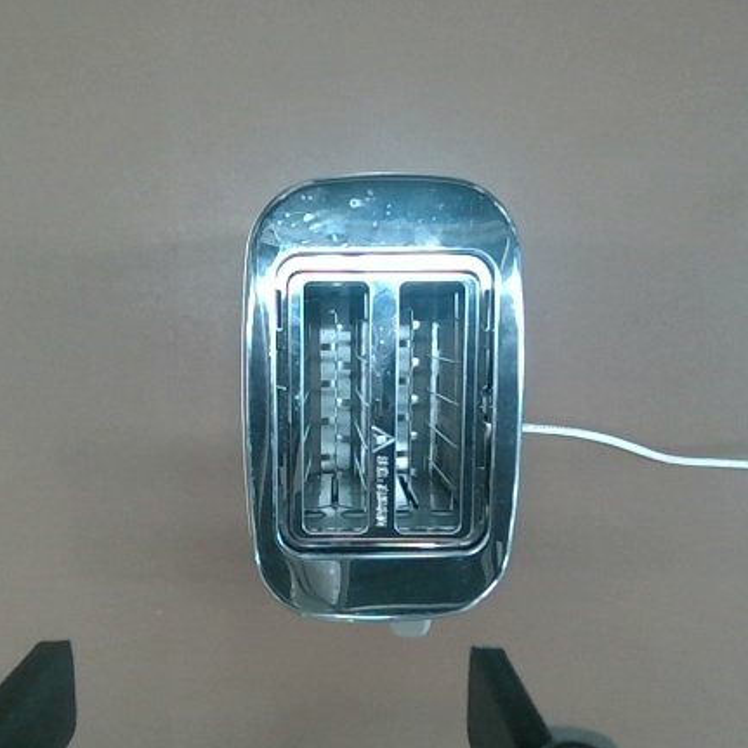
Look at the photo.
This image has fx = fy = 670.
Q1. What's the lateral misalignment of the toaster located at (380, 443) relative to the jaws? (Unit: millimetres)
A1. Best guess: 46 mm right.

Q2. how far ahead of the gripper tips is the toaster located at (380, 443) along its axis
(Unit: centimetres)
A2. It's 21.5 cm.

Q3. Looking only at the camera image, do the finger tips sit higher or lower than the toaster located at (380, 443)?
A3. In the camera image, the finger tips appear lower than the toaster located at (380, 443).

